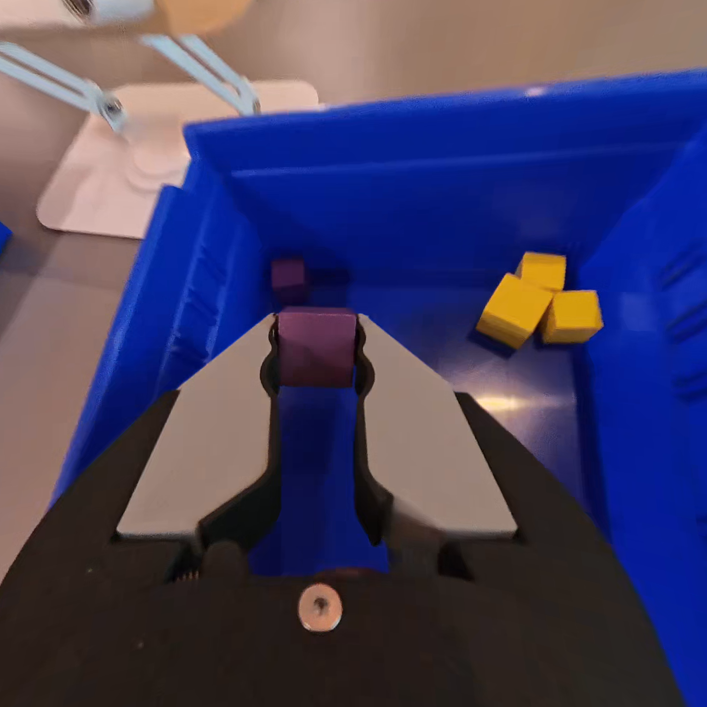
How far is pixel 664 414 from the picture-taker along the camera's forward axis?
0.155 m

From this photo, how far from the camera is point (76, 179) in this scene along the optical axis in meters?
0.303

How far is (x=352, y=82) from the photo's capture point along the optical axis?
30.7 centimetres

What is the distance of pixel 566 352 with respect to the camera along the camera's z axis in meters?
0.210

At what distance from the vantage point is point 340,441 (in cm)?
20.5

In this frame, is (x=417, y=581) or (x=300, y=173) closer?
(x=417, y=581)

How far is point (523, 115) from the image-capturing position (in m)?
0.149

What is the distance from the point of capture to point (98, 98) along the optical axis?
29.1 centimetres

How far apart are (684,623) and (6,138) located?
0.596 m

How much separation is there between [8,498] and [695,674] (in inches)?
13.28

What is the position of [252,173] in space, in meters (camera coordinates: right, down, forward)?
(-0.051, -0.089, 0.179)

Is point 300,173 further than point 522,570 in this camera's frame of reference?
Yes

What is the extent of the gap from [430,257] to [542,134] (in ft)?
0.268

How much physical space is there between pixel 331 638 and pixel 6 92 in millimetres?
598

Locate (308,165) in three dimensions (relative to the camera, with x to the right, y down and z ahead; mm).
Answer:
(-23, -90, 174)

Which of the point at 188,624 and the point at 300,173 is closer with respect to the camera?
the point at 188,624

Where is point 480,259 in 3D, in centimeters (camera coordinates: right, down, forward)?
(7.1, -5.5, 22.3)

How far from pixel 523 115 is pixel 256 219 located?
0.134 meters

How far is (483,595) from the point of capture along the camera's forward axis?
5.3cm

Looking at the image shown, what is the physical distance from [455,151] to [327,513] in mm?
182

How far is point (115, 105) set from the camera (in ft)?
0.981
